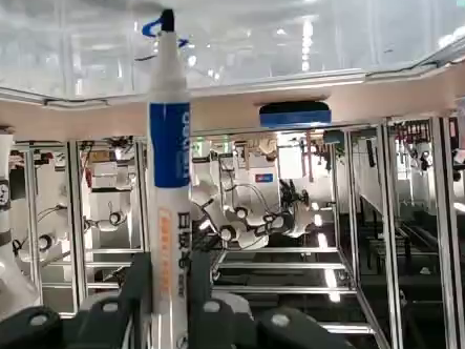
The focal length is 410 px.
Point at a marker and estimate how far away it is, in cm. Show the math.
Location: (168, 108)
Opposite edges: (149, 198), (189, 198)
Span in pixels = 189 − 149 = 40 px
Real span ≈ 1.3 cm
Distance = focal length × real span / span in pixels = 410 × 1.3 / 40 = 13.3 cm
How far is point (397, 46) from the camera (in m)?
0.21
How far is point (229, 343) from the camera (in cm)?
8.8
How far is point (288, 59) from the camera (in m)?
0.23
